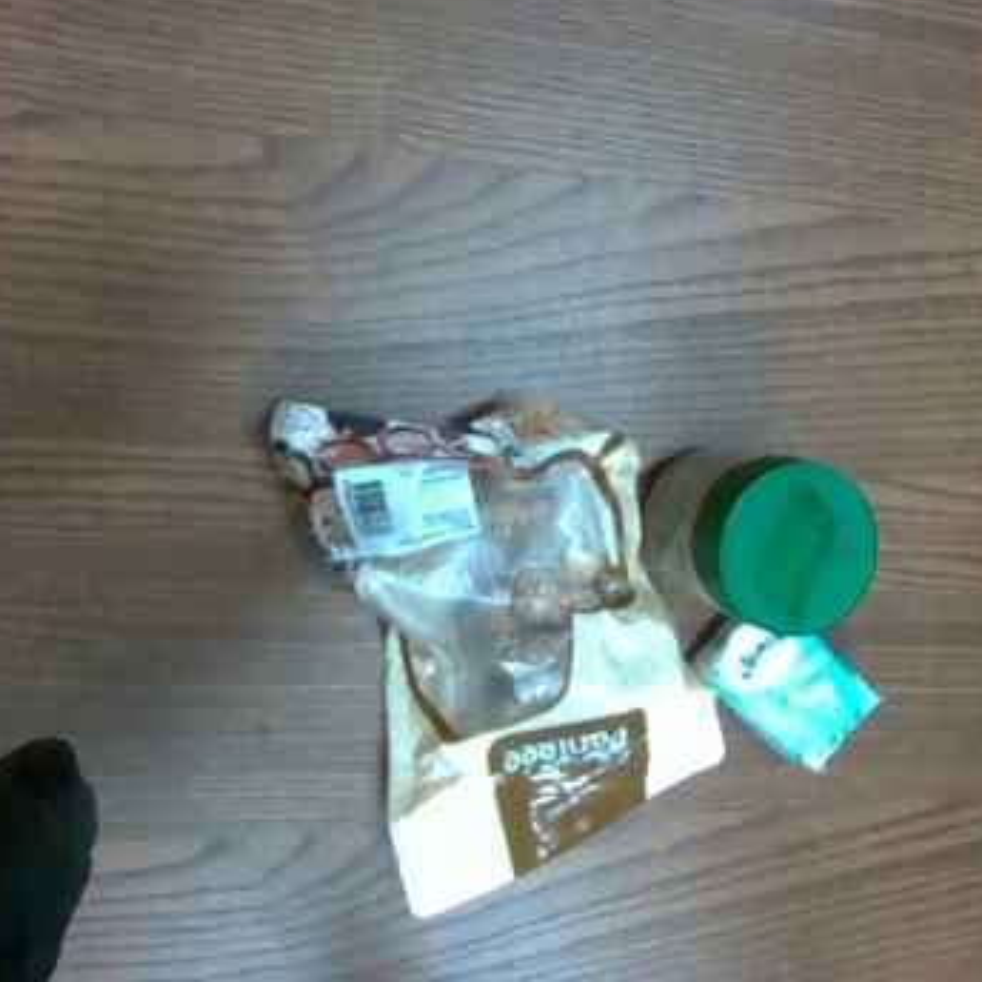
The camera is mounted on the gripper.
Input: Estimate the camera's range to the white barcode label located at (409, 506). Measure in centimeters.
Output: ~34.7 cm
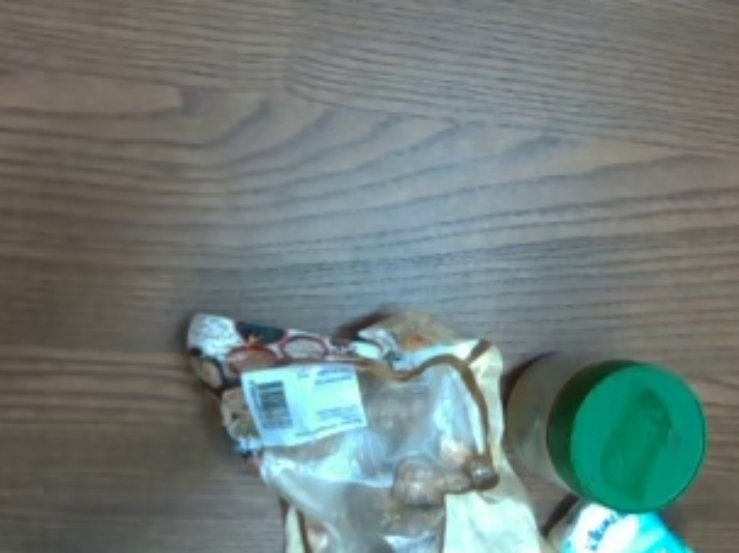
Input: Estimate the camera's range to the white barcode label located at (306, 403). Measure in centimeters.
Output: ~34.7 cm
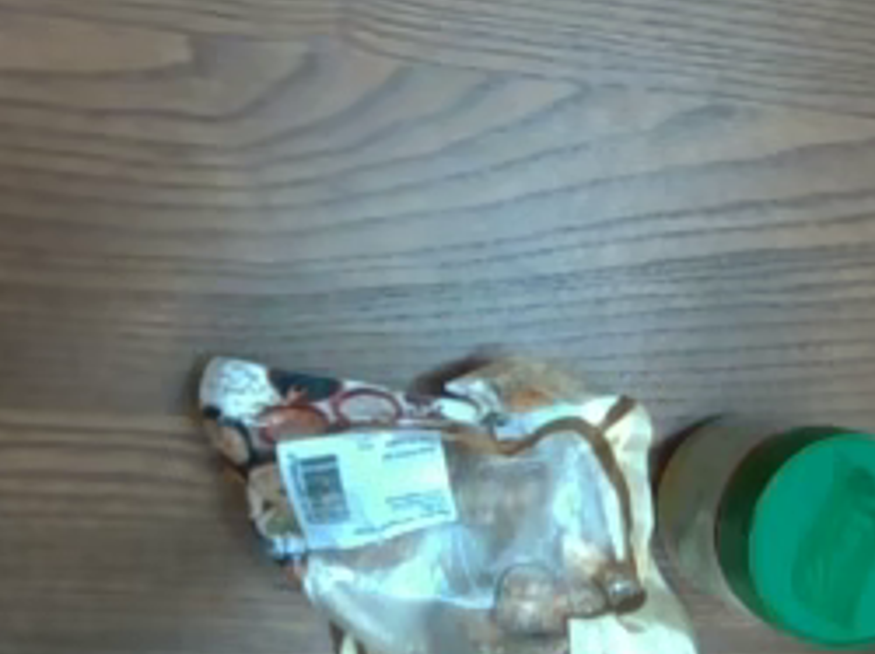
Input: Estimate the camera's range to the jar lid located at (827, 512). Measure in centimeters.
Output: ~34.1 cm
